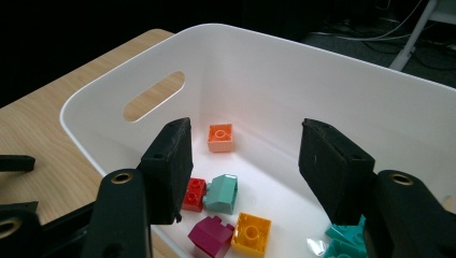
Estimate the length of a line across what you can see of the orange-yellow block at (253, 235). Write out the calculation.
Real span ≈ 3.1 cm
Edges: (235, 230), (267, 240)
Apparent span = sqrt((267 - 235)^2 + (240 - 230)^2) = 34 px
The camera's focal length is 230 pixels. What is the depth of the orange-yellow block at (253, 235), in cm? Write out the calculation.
Distance from the camera = focal length * real span / apparent span = 230 * 3.1 / 34 = 21.0 cm
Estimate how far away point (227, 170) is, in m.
0.295
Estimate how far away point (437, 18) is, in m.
1.310
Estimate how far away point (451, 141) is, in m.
0.160
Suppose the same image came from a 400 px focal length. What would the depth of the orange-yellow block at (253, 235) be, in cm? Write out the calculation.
Distance from the camera = focal length * real span / apparent span = 400 * 3.1 / 34 = 36.5 cm
